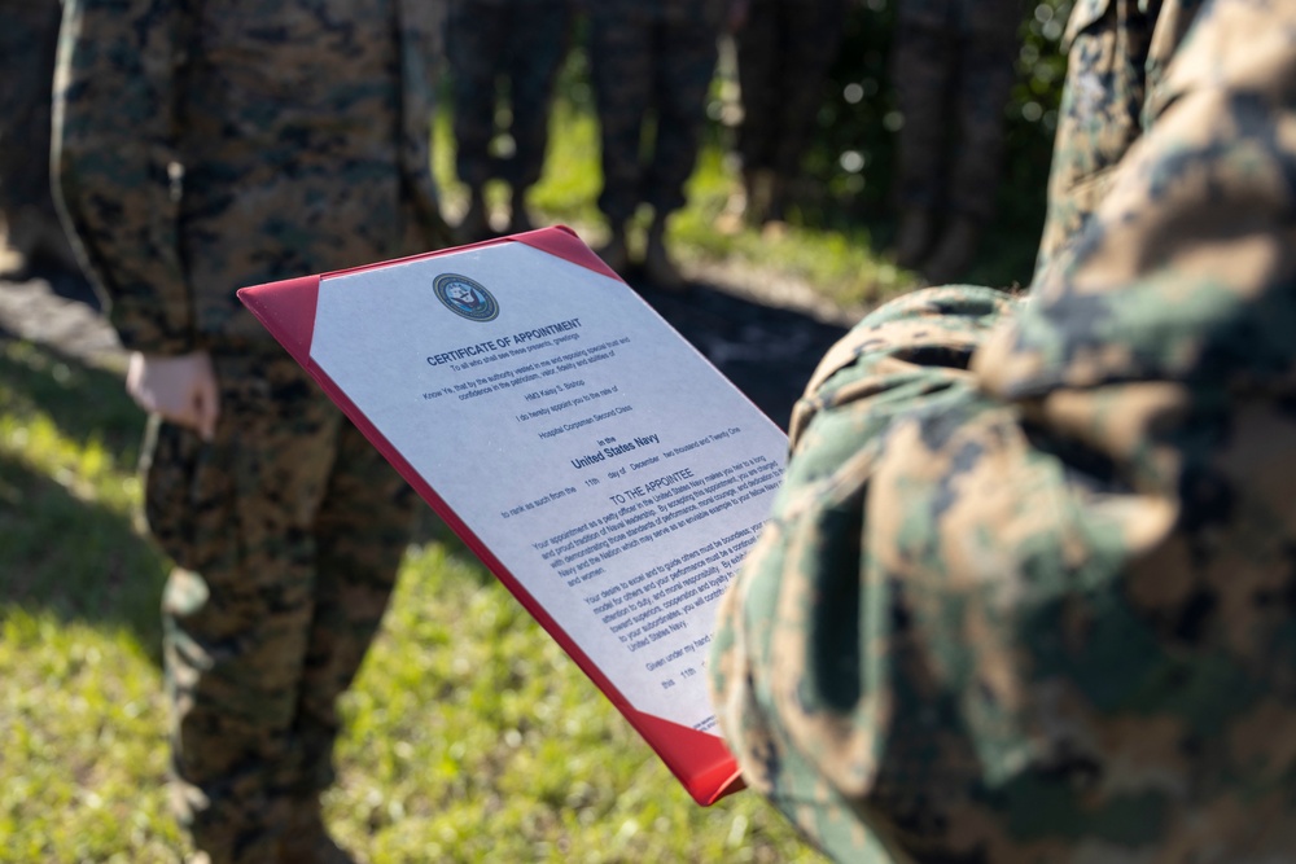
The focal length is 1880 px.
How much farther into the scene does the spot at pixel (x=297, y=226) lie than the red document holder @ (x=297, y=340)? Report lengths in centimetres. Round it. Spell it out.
Thirty-eight centimetres.
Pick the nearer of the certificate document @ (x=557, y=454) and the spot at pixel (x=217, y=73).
The certificate document @ (x=557, y=454).
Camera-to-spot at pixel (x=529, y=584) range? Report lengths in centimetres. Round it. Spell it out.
Seventy-eight centimetres.
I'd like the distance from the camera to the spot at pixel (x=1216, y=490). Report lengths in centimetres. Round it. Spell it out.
Sixty-five centimetres.
